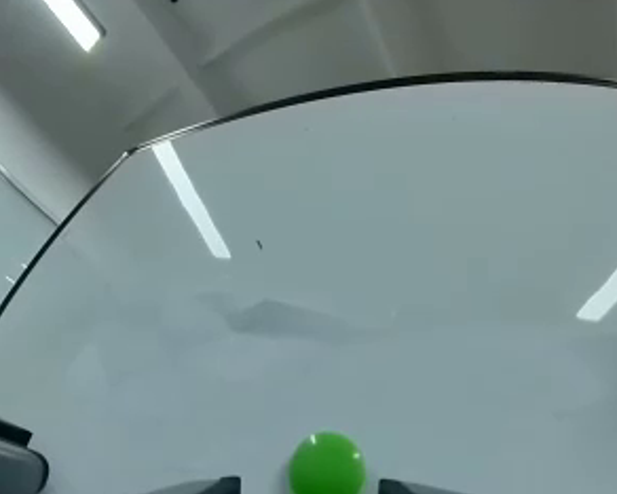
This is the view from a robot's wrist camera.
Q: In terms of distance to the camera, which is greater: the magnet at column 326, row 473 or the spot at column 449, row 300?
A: The spot at column 449, row 300 is further.
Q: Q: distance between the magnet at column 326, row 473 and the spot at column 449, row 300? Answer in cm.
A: About 9.3 cm.
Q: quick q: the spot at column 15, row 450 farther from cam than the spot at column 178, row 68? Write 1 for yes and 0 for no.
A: 0
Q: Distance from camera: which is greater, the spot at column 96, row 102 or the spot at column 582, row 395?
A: The spot at column 96, row 102 is farther.
